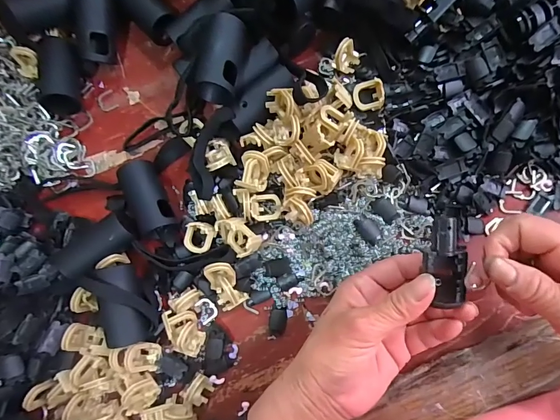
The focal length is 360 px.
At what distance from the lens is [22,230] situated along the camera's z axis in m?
0.331

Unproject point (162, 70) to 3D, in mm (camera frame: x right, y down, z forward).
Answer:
(-108, -129, 360)

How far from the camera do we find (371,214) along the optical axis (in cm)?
28.1

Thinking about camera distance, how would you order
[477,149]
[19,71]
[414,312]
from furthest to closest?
[19,71]
[477,149]
[414,312]

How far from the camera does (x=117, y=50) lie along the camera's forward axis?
1.186 ft

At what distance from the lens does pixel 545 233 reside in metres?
0.187

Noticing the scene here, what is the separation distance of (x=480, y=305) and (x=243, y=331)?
0.191 m

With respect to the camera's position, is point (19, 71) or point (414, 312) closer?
point (414, 312)

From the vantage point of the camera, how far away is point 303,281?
0.295 meters

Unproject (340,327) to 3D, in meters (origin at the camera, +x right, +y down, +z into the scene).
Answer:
(0.035, 0.069, 0.206)

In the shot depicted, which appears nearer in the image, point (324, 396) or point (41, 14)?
point (324, 396)

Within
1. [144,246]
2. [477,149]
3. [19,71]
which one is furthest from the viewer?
[19,71]

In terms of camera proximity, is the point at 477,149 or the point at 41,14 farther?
the point at 41,14

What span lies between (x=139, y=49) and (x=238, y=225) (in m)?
0.203

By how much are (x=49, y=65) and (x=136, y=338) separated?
245mm

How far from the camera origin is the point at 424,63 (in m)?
0.297

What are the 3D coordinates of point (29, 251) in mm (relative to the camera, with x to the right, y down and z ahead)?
(-206, 35, 322)

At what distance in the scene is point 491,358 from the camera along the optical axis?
0.819ft

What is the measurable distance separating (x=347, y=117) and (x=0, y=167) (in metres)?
0.310

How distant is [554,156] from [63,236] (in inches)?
16.08

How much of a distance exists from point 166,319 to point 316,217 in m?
0.141

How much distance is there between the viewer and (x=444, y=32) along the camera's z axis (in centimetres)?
29.6

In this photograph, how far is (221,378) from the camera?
0.293 meters
